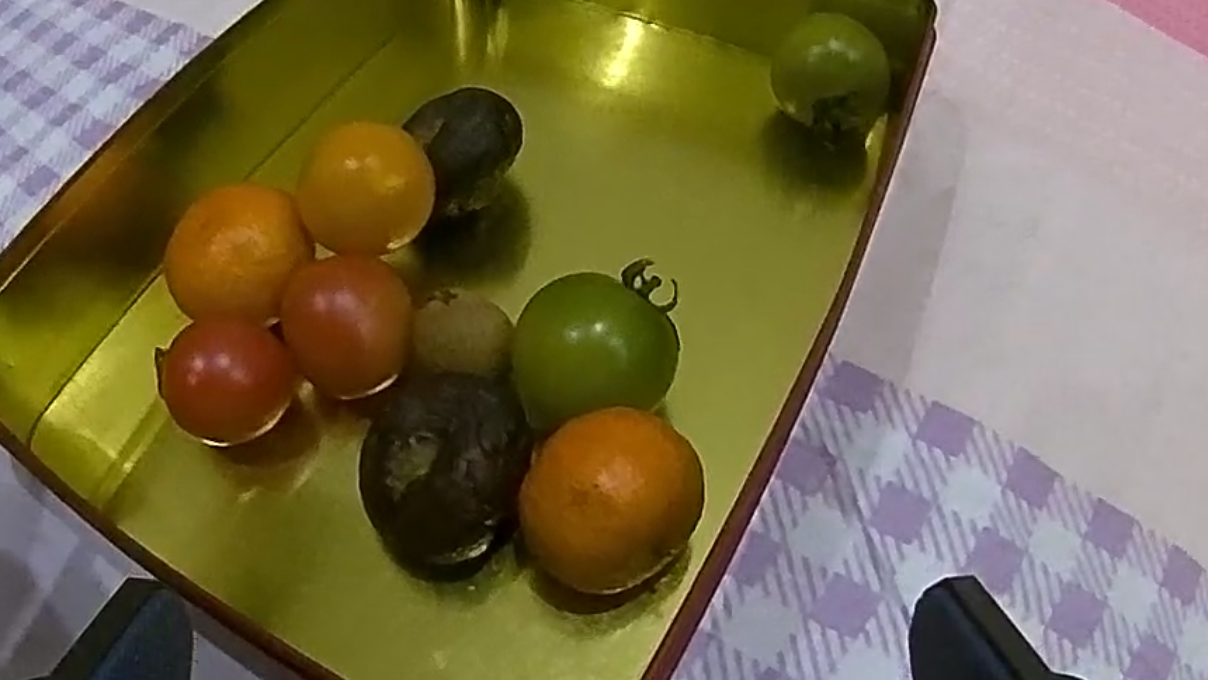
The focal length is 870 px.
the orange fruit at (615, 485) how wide approx. 3.3 cm
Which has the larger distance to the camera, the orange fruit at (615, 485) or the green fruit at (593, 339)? the green fruit
